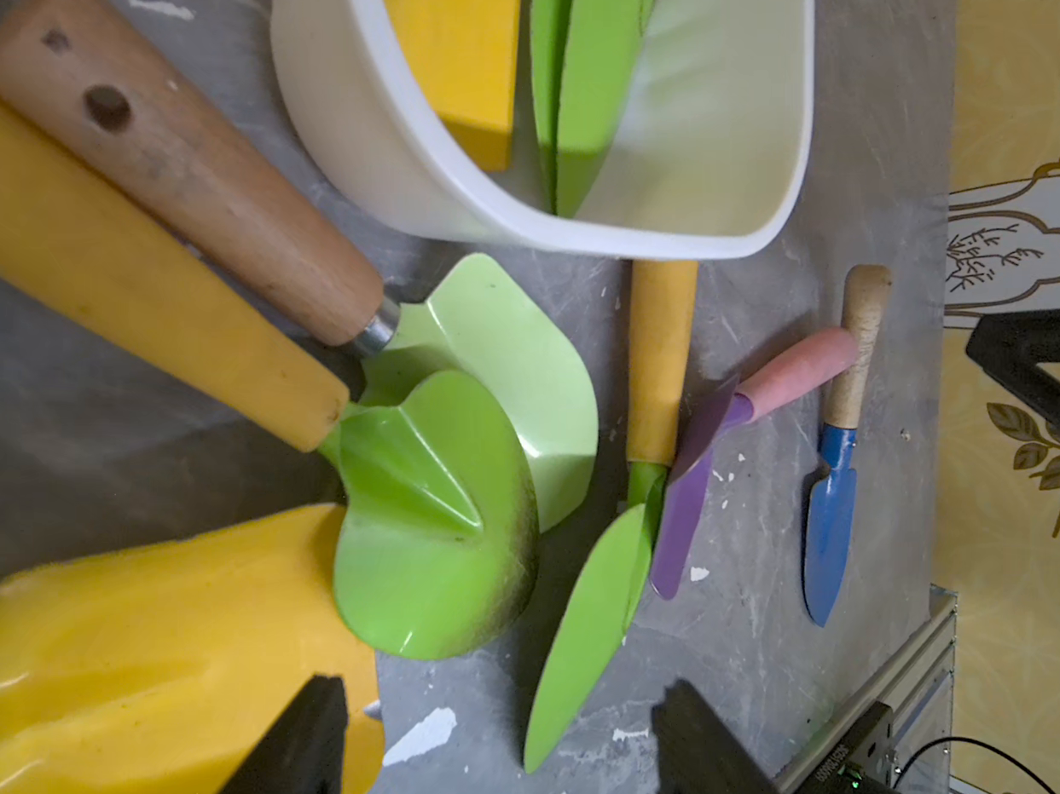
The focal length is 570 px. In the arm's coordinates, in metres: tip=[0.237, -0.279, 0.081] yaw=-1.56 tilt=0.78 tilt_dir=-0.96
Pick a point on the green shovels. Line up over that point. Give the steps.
Green shovels: pixel (436, 529)
Going straight down, the gripper lands at: (352, 609)
Gap right in the picture: about 0.022 m
Gap up in the picture: about 0.014 m
Picture right, in the arm's axes = (cos(yaw), sin(yaw)) = (cos(-1.56), sin(-1.56)) = (0.011, -1.000)
Picture up, in the arm's axes = (-sin(yaw), cos(yaw)) = (1.000, 0.011)
Move = gap right * picture right + gap up * picture up = 0.022 * (0.011, -1.000) + 0.014 * (1.000, 0.011) = (0.014, -0.022) m
New position = tip + move = (0.237, -0.279) + (0.014, -0.022) = (0.251, -0.301) m
Distance to move = sqrt(0.014^2 + (-0.022)^2) = 0.026 m
Lined up before the move (within 0.02 m)? 0.026 >= 0.02, so no
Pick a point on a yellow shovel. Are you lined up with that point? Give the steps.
Yellow shovel: pixel (90, 688)
Going straight down, the gripper lands at: (352, 609)
Gap right in the picture: about -0.050 m
Gap up in the picture: about -0.009 m
Picture right, in the arm's axes = (cos(yaw), sin(yaw)) = (cos(-1.56), sin(-1.56)) = (0.011, -1.000)
Picture up, in the arm's axes = (-sin(yaw), cos(yaw)) = (1.000, 0.011)
Move = gap right * picture right + gap up * picture up = -0.050 * (0.011, -1.000) + (-0.009) * (1.000, 0.011) = (-0.010, 0.050) m
New position = tip + move = (0.237, -0.279) + (-0.010, 0.050) = (0.227, -0.229) m
Distance to move = sqrt((-0.010)^2 + 0.050^2) = 0.051 m
Lined up (within 0.02 m)? 0.051 >= 0.02, so no
